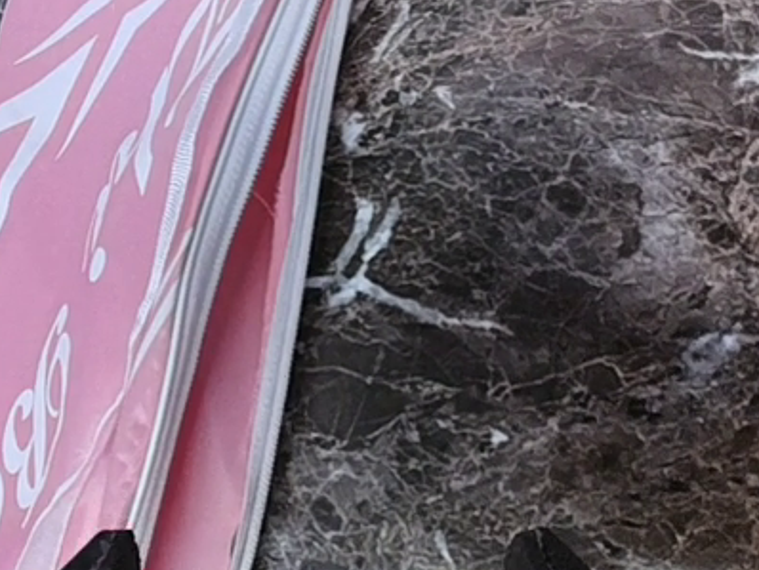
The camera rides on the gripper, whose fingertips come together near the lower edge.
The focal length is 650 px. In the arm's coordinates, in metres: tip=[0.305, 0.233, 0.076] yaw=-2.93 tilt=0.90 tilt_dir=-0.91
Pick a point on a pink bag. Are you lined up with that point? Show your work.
Pink bag: pixel (170, 50)
Going straight down, the gripper lands at: (454, 521)
Error right in the picture ≈ -0.094 m
Error up in the picture ≈ 0.160 m
Picture right, in the arm's axes = (cos(yaw), sin(yaw)) = (cos(-2.93), sin(-2.93)) = (-0.978, -0.210)
Picture up, in the arm's axes = (-sin(yaw), cos(yaw)) = (0.210, -0.978)
Move = error right · picture right + error up · picture up = -0.094 · (-0.978, -0.210) + 0.160 · (0.210, -0.978) = (0.126, -0.137) m
Goal = tip + move = (0.305, 0.233) + (0.126, -0.137) = (0.431, 0.096) m
Length of the move = √(0.126² + (-0.137)²) = 0.186 m
Lined up (within 0.02 m)? 0.186 ≥ 0.02, so no
